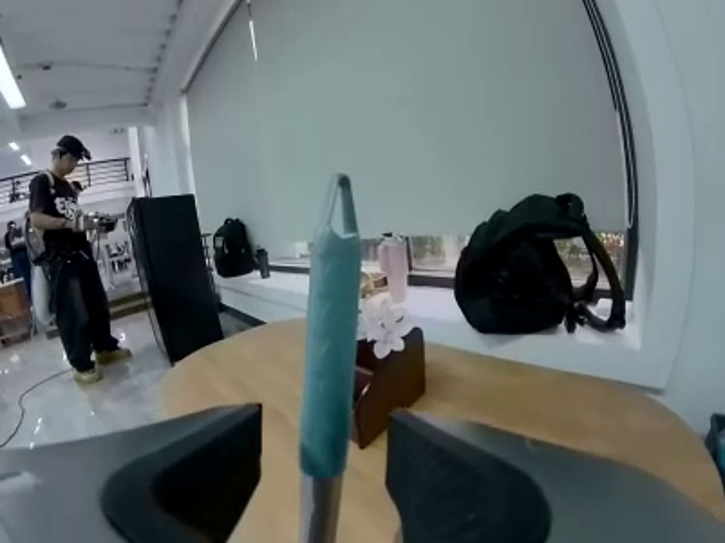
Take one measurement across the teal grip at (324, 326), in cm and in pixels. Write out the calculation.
Real size ≈ 1.8 cm
Opposite edges: (305, 325), (354, 328)
Size in the image = √((354 - 305)² + (328 - 325)²) = 49 px
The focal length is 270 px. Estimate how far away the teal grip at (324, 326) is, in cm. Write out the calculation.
Distance = focal length × real size / size in the image = 270 × 1.8 / 49 = 9.9 cm
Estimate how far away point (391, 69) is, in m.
0.91
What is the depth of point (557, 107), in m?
0.57
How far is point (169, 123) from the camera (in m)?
2.75
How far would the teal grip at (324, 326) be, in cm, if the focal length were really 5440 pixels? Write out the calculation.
Distance = focal length × real size / size in the image = 5440 × 1.8 / 49 = 199.8 cm
